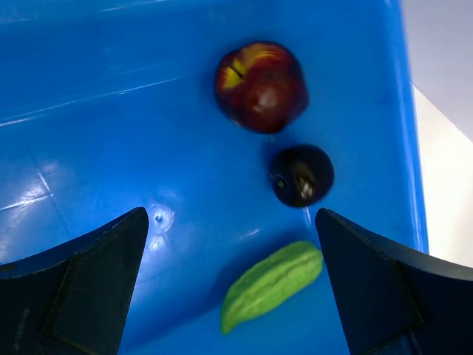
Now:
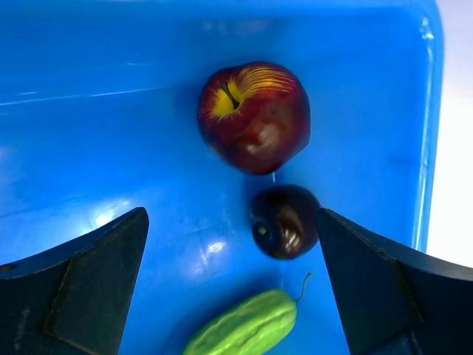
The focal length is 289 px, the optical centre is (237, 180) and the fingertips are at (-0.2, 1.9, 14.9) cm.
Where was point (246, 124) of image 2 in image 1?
[249, 90]
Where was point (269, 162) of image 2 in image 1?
[274, 120]
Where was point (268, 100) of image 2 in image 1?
[264, 68]
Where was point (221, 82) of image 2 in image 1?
[228, 62]
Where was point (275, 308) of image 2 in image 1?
[301, 253]
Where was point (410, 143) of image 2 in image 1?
[388, 87]
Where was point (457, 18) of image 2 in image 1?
out of view
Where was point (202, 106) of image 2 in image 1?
[216, 83]
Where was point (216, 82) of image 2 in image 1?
[224, 63]
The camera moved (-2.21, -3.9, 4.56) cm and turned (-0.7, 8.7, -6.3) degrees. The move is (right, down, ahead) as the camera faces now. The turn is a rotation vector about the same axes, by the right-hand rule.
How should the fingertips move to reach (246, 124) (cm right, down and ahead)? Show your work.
Same point in image 1: (249, 90)
Lens distortion: small
Corrected for the turn = (249, 90) rotated by (0.7, -8.7, 6.3) degrees = (215, 85)
Parallax in y = 85 − 124 = -39 px
Pixels from centre = 85 − 180 = -95 px
Depth = (focal length × move down − pixels from centre × move ahead) ÷ parallax = (289 × (-3.9) − (-95) × 4.56) ÷ (-39) = (-1127.1 − (-433.2)) ÷ (-39) = -693.9 ÷ (-39) = 17.8 cm
Right of the camera = (x − centre x) × depth ÷ focal length = (246 − 237) × 17.8 ÷ 289 = 0.6 cm
Down from the camera = (y − centre y) × depth ÷ focal length = (124 − 180) × 17.8 ÷ 289 = -3.4 cm
From the fingertips = (right, down, depth) − fingertips = (0.6, -3.4, 17.8) − (-0.2, 1.9, 14.9) = (0.8, -5.3, 2.9) cm
Between the fingers? no
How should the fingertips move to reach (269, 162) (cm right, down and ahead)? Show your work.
Same point in image 1: (274, 120)
Lens distortion: small
Corrected for the turn = (274, 120) rotated by (0.7, -8.7, 6.3) degrees = (237, 119)
Parallax in y = 119 − 162 = -43 px
Pixels from centre = 119 − 180 = -61 px
Depth = (focal length × move down − pixels from centre × move ahead) ÷ parallax = (289 × (-3.9) − (-61) × 4.56) ÷ (-43) = (-1127.1 − (-278.16)) ÷ (-43) = -848.94 ÷ (-43) = 19.7 cm
Right of the camera = (x − centre x) × depth ÷ focal length = (269 − 237) × 19.7 ÷ 289 = 2.2 cm
Down from the camera = (y − centre y) × depth ÷ focal length = (162 − 180) × 19.7 ÷ 289 = -1.2 cm
From the fingertips = (right, down, depth) − fingertips = (2.2, -1.2, 19.7) − (-0.2, 1.9, 14.9) = (2.4, -3.1, 4.8) cm
Between the fingers? no
